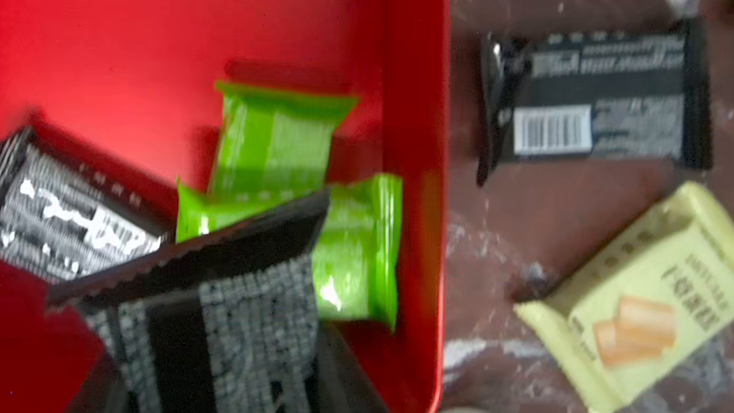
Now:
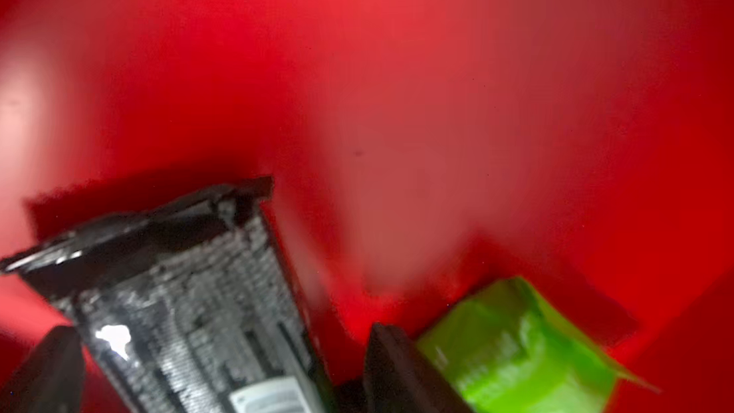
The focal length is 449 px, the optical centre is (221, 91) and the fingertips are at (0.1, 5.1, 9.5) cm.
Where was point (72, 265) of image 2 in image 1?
out of view
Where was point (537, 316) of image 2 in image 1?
[231, 95]
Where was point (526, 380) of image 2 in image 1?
[245, 132]
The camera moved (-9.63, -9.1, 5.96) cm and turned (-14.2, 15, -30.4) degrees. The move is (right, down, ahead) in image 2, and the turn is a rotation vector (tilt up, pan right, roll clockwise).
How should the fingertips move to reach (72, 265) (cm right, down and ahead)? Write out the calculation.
Match in image 1: out of view, so can't triangulate
Estimated depth ≈ 8.4 cm
Right of the camera ≈ -2.8 cm
Down from the camera ≈ 3.0 cm
Offset = (right, down, depth) - fingertips = (-2.8, 3.0, 8.4) - (0.1, 5.1, 9.5) = (-2.9, -2.1, -1.1) cm
Between the fingers? no
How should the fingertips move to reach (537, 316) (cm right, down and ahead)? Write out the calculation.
Match in image 1: (231, 95)
Lens distortion: small
Corrected for the turn = (231, 95) rotated by (14.2, -15, 30.4) degrees = (142, -42)
Parallax in x = 142 - 537 = -395 px
Pixels from centre = 142 - 221 = -79 px
Depth = (focal length × move right - pixels from centre × move ahead) / parallax = (449 × (-9.63) - (-79) × 5.96) / (-395) = (-4323.87 - (-470.84)) / (-395) = -3853.03 / (-395) = 9.8 cm
Right of the camera ≈ 6.9 cm
Down from the camera ≈ 4.6 cm
Offset = (right, down, depth) - fingertips = (6.9, 4.6, 9.8) - (0.1, 5.1, 9.5) = (6.8, -0.5, 0.3) cm
Between the fingers? no
